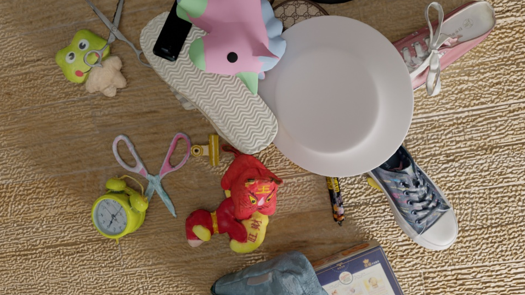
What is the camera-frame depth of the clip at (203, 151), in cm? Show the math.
Edge pixels: (212, 133), (212, 166)
True span across the view: about 5.4 cm
Apparent span = 166 - 133 = 33 px
Focal length: about 500 px
Depth = focal length * true span / apparent span = 500 * 5.4 / 33 = 81.8 cm
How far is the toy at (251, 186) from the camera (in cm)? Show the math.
Edge pixels: (237, 149), (237, 219)
True span across the view: about 10.9 cm
Apparent span = 219 - 149 = 70 px
Depth = focal length * true span / apparent span = 500 * 10.9 / 70 = 77.9 cm
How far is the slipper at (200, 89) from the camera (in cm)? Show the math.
Edge pixels: (152, 18), (263, 150)
True span across the view: about 27.4 cm
Apparent span = sqrt((263 - 152)^2 + (150 - 18)^2) = 172 px
Depth = focal length * true span / apparent span = 500 * 27.4 / 172 = 79.7 cm
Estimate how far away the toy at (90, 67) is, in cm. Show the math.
Edge pixels: (73, 36), (125, 87)
True span across the view: about 12.0 cm
Apparent span = sqrt((125 - 73)^2 + (87 - 36)^2) = 73 px
Depth = focal length * true span / apparent span = 500 * 12.0 / 73 = 82.2 cm
